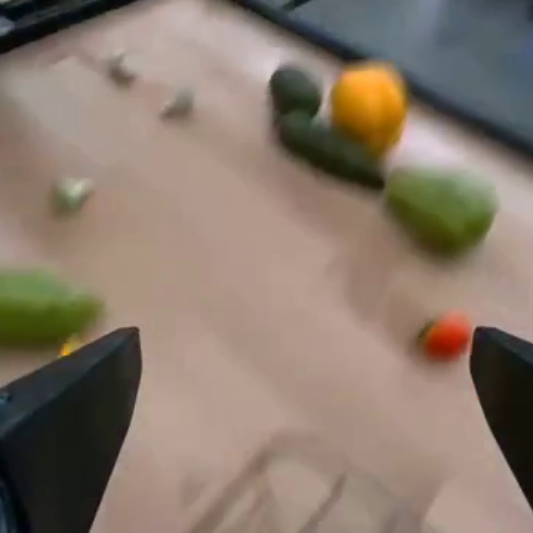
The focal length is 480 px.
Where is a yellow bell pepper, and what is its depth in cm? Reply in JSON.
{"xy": [367, 94], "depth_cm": 47.2}
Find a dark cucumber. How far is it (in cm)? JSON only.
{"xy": [308, 138], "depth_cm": 48.8}
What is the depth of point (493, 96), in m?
2.021
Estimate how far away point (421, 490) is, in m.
0.321
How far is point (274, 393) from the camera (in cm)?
35.5
